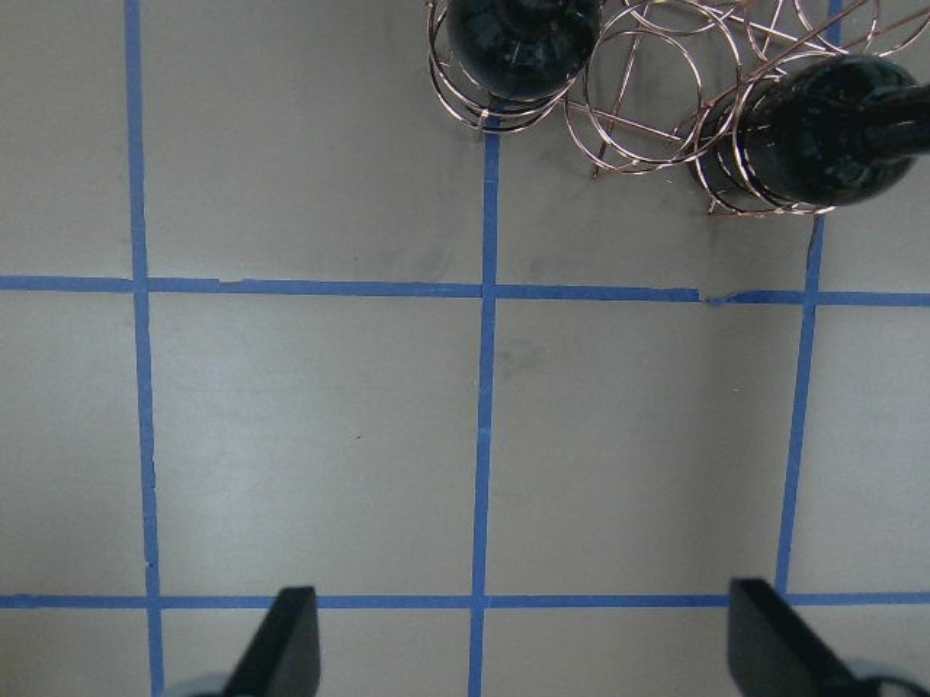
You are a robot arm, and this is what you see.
Input: how far to the near-black wine bottle @ column 520, row 50 from the fingertips
[a] 74.8 cm
[b] 34.1 cm
[c] 50.5 cm
[d] 23.0 cm
Output: [d]
